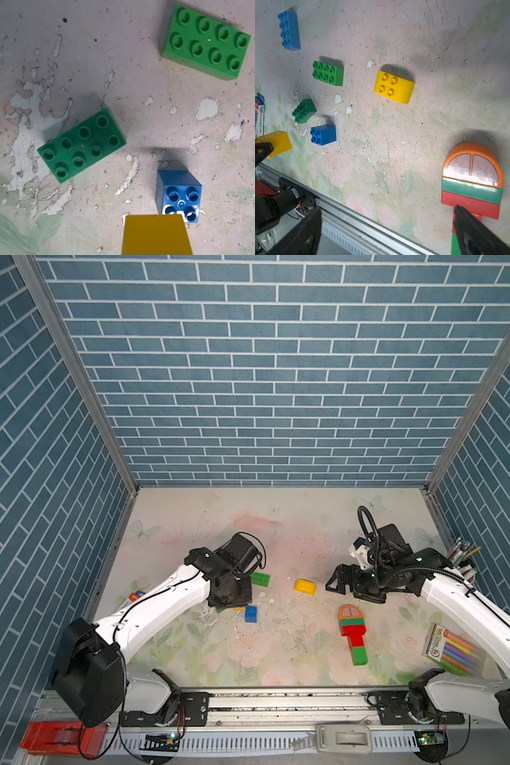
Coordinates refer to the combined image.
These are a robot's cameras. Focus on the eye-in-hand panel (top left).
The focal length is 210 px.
### Please tell me how long the darker green brick at (82, 145) is. Give it in m. Digits only.
0.062

